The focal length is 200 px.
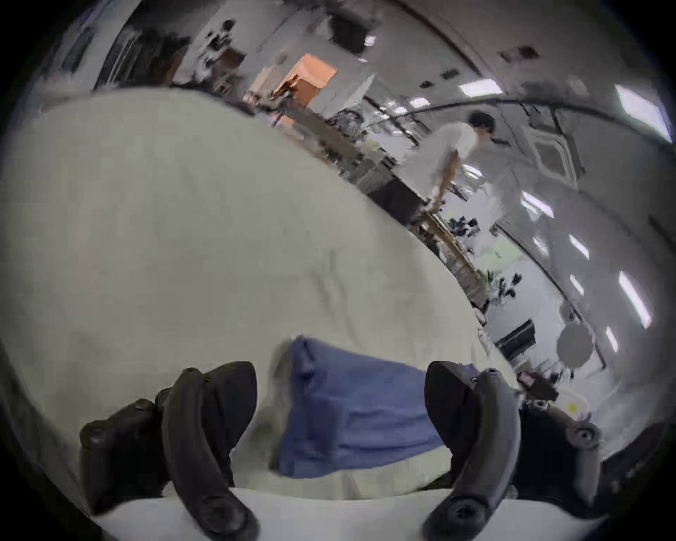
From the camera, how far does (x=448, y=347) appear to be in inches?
20.28

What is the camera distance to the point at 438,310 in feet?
2.15

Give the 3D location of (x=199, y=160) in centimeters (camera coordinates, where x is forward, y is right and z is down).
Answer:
(24.9, -23.2, -18.5)

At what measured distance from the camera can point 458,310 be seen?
0.93 meters

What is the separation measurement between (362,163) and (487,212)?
22.292 feet

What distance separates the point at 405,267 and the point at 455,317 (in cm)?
39.0

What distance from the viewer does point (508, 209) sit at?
546.4 cm

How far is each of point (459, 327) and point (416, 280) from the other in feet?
1.11

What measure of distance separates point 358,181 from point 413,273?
43.16 inches

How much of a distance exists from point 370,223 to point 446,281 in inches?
31.95

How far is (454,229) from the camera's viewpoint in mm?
4262

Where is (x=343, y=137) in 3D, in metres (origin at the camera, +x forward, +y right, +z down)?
(1.342, 0.036, -1.042)

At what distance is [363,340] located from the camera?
0.28 meters

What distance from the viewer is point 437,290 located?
0.85m

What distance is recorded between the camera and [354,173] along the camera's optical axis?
5.107 ft

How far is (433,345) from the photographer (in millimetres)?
447

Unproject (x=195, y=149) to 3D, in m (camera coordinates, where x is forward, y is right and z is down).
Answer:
(0.255, -0.256, -0.219)

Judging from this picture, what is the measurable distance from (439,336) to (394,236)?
491 mm
